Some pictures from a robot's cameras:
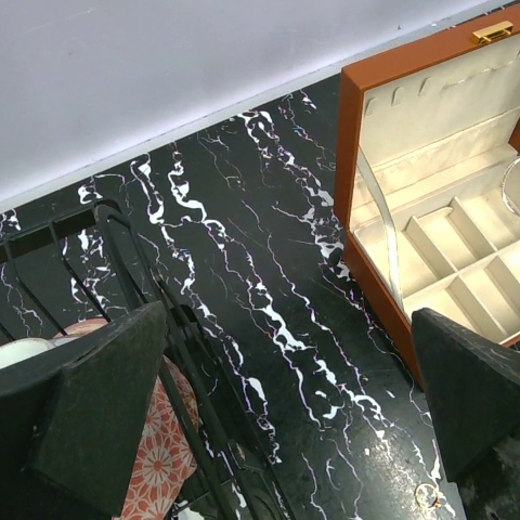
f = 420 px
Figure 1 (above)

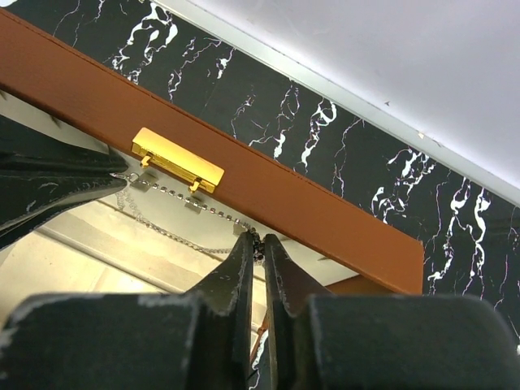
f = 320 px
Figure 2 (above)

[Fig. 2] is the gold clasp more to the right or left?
left
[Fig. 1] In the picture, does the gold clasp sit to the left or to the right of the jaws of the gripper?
right
